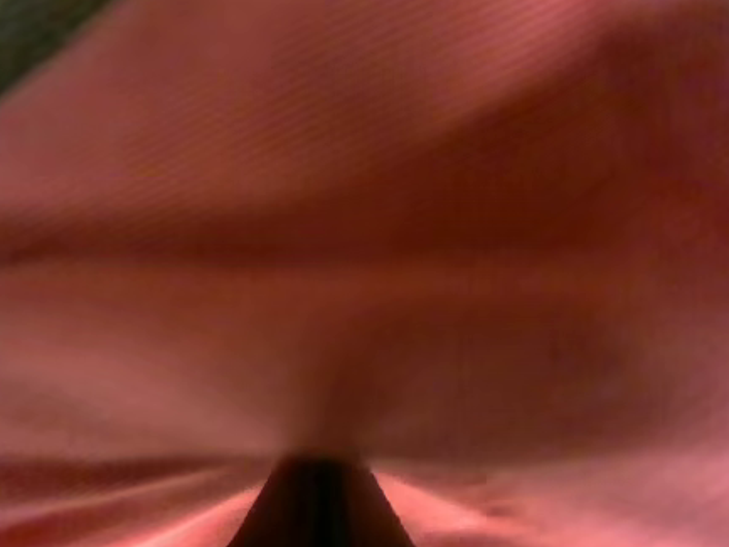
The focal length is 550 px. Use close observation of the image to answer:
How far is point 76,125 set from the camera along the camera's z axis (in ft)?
0.233

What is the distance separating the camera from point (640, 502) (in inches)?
4.17

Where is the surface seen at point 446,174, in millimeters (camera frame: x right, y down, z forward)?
(12, -14, 80)

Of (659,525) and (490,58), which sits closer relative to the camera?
(490,58)

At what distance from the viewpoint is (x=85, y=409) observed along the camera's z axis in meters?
0.087

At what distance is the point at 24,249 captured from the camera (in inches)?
3.01

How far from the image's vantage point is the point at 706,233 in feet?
0.283

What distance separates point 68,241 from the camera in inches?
3.02

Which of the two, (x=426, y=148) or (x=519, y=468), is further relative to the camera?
(x=519, y=468)

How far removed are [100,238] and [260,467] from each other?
0.047 metres

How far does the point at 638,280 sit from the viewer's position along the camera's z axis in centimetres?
8.7

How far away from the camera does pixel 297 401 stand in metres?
0.089

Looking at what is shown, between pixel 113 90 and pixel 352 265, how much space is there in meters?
0.041

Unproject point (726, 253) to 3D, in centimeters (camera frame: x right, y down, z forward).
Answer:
(5.5, -0.3, 8.7)

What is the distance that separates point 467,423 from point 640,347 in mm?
30

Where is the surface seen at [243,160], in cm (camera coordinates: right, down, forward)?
(-1.7, -1.6, 7.5)

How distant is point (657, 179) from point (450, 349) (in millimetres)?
40

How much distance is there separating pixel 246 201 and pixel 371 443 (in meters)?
0.046

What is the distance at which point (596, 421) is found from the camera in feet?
0.315

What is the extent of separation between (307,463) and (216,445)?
20mm
